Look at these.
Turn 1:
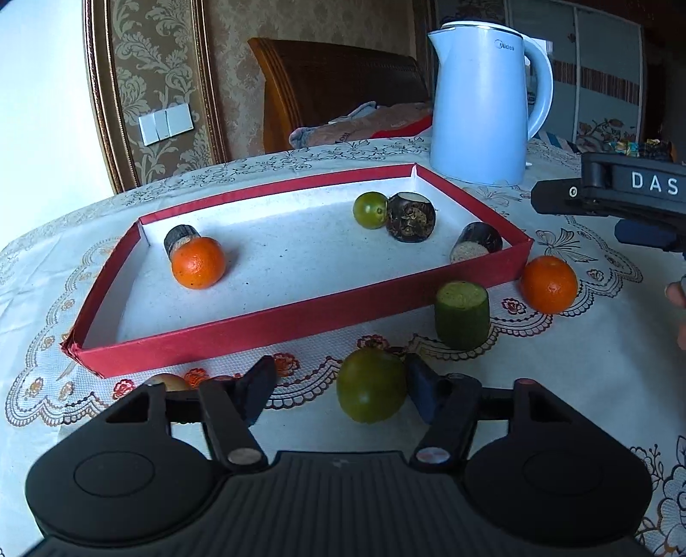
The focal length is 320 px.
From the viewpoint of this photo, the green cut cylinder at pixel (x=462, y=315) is 16.5cm away.
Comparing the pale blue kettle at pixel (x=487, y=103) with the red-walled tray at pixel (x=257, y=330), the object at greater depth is the pale blue kettle.
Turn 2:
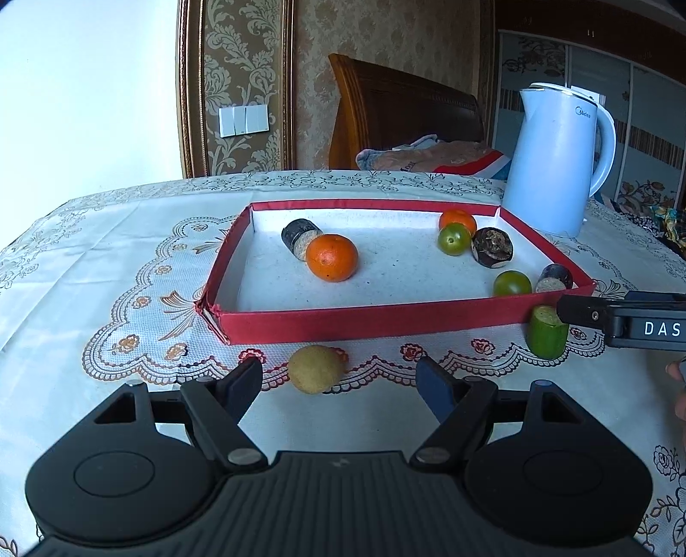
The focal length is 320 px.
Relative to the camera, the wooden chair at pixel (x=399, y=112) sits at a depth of 135.2cm.
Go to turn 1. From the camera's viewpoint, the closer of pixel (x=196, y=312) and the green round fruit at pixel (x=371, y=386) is the green round fruit at pixel (x=371, y=386).
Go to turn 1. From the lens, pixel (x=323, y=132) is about 106.4cm away.
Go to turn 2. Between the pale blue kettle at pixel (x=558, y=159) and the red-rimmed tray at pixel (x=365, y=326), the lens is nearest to the red-rimmed tray.
